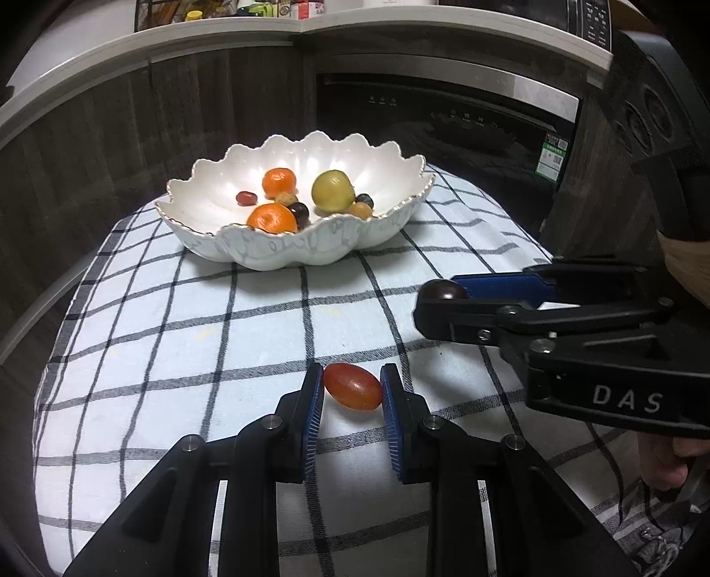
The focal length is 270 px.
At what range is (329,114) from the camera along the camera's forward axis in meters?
0.567

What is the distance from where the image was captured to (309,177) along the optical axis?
349mm

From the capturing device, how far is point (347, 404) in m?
0.113

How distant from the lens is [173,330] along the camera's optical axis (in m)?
0.182

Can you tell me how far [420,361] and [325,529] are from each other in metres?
0.117

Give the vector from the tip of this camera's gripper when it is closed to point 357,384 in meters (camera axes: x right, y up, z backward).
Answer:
(0.003, 0.000, 0.018)

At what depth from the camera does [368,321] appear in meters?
0.197

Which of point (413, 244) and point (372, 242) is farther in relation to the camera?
point (413, 244)

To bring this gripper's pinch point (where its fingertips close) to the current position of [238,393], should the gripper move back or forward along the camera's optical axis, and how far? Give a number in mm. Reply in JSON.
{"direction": "forward", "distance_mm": 21}

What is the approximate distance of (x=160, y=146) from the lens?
0.371 m

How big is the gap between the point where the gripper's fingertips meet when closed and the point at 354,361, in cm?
4.2

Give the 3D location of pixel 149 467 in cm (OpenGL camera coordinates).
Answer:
(-12.0, -9.8, -10.6)

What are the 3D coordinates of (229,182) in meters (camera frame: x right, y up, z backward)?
(-0.162, 0.158, -0.312)

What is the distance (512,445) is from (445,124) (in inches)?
21.80

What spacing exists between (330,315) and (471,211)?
9.29 inches

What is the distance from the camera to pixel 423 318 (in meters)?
0.122

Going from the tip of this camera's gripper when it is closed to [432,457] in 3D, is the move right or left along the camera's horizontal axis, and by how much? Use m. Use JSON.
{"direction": "right", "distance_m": 0.024}

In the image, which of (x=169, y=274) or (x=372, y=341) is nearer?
(x=372, y=341)

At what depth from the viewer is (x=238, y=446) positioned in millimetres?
67

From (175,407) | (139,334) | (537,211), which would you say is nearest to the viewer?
(175,407)

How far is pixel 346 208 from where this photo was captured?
0.276 m

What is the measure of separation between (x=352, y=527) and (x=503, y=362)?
0.143m

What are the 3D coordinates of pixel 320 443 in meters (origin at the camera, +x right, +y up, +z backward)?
(-0.017, -0.077, -0.133)

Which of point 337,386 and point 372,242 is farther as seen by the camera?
point 372,242

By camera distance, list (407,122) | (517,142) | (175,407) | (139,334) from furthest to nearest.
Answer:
(407,122)
(517,142)
(139,334)
(175,407)

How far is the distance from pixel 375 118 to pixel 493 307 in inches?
23.12

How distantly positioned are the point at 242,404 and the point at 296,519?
7.5 centimetres
